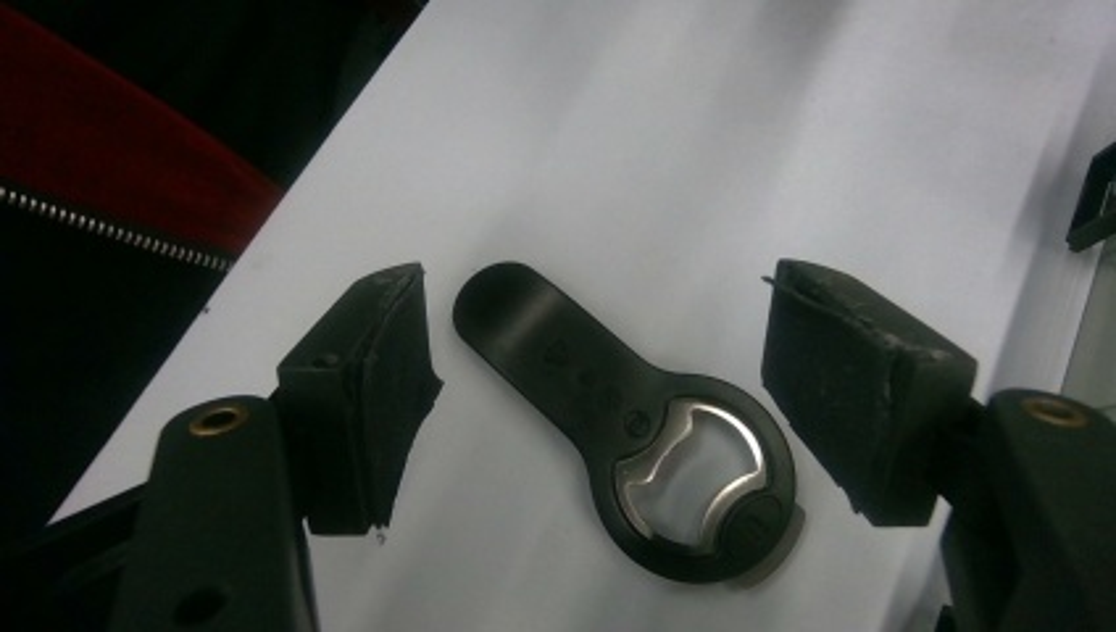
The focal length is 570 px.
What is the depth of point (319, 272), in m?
0.17
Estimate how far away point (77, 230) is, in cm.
18.8
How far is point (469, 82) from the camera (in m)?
0.18
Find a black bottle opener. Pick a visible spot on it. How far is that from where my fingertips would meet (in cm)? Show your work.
Where the fingertips would meet: at (602, 349), depth ≈ 11.2 cm
Black bottle opener: at (625, 406), depth ≈ 13.4 cm
Forward = object depth - fingertip depth = 13.4 - 11.2 = 2.2 cm
Right of the fingertips ≈ 0.7 cm
Down from the fingertips ≈ 1.5 cm
Distance = √(forward² + right² + down²) = √(2.2² + 0.7² + 1.5²) = 2.8 cm
